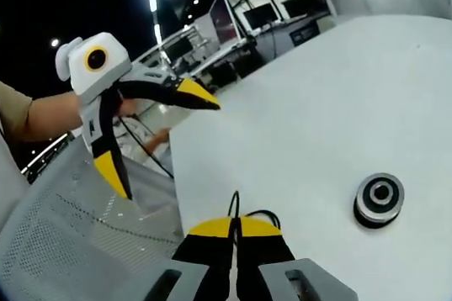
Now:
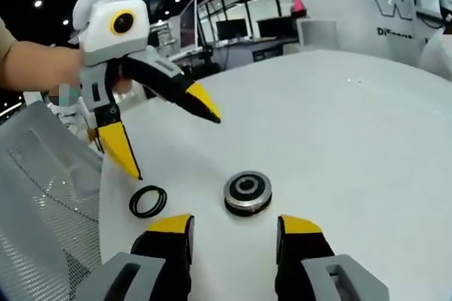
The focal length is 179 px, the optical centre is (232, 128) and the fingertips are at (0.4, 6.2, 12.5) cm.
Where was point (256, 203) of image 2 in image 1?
[390, 215]
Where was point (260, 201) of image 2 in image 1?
[394, 213]
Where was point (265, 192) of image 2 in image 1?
[398, 201]
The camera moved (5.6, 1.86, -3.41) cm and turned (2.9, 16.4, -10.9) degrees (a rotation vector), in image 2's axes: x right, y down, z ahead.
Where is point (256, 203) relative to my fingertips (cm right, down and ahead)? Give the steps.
Same point in image 1: (390, 215)
Lens distortion: too large to triangulate
Depth ≈ 13.3 cm
Right of the camera ≈ 1.9 cm
Down from the camera ≈ 5.9 cm
From the fingertips = (right, down, depth) − fingertips = (1.9, 5.9, 13.3) − (0.4, 6.2, 12.5) = (1.5, -0.3, 0.8) cm
Would the fingertips close on that exact spot? maybe
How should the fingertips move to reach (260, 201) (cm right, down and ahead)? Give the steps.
Same point in image 1: (394, 213)
Lens distortion: too large to triangulate
Depth ≈ 13.4 cm
Right of the camera ≈ 2.3 cm
Down from the camera ≈ 5.9 cm
From the fingertips = (right, down, depth) − fingertips = (2.3, 5.9, 13.4) − (0.4, 6.2, 12.5) = (1.9, -0.3, 0.9) cm
Would the fingertips close on that exact spot? maybe
